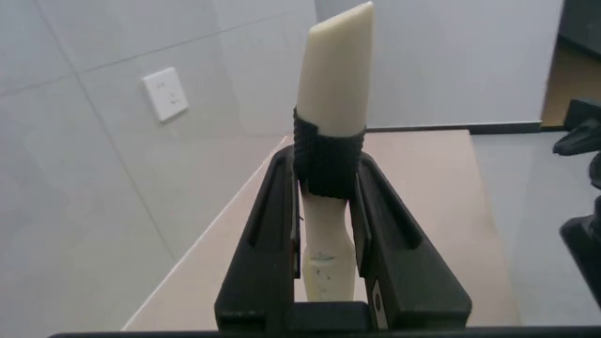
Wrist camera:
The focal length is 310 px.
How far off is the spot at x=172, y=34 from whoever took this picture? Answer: The spot at x=172, y=34 sits about 572 mm away.
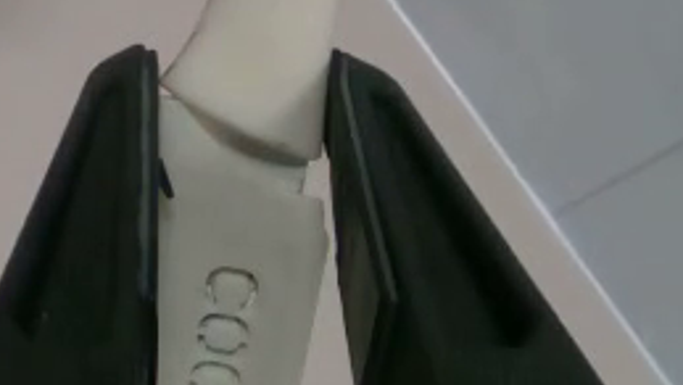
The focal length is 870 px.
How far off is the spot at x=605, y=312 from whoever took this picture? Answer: The spot at x=605, y=312 sits about 548 mm away.
